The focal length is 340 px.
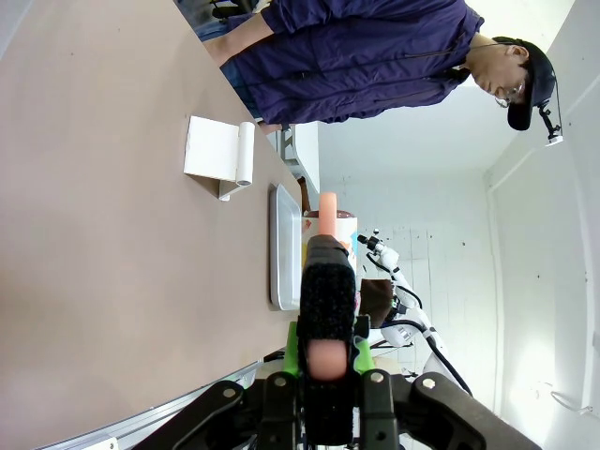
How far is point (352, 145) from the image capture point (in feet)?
11.150

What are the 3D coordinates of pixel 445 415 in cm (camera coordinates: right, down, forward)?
(4.2, 5.4, 8.2)

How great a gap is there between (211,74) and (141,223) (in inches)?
13.42

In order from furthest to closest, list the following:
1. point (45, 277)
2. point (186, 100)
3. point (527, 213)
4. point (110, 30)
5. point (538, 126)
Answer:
point (527, 213) → point (538, 126) → point (186, 100) → point (110, 30) → point (45, 277)

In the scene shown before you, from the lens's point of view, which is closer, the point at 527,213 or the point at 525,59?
the point at 525,59

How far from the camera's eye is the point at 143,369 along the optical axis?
36.9cm

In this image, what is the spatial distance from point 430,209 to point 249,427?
3938 millimetres

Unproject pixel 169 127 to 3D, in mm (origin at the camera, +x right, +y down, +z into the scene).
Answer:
(-190, -147, 454)

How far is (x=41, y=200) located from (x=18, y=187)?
2.9 cm

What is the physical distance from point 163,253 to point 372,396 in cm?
40.2

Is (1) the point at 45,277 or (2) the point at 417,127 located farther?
(2) the point at 417,127

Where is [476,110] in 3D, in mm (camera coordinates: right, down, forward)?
(1636, -1110, 2739)

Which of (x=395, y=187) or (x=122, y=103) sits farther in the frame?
(x=395, y=187)

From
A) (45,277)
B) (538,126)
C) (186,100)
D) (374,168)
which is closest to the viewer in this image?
(45,277)

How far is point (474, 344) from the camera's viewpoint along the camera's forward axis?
10.884 ft

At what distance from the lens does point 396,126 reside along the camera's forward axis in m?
3.065

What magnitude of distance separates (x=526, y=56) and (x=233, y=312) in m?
0.995

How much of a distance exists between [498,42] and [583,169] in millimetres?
2137

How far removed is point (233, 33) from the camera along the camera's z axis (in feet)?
2.523

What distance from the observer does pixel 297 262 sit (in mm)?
1100

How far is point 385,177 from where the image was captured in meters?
3.884

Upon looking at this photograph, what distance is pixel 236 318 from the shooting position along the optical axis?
2.121ft

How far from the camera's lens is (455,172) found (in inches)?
144.36
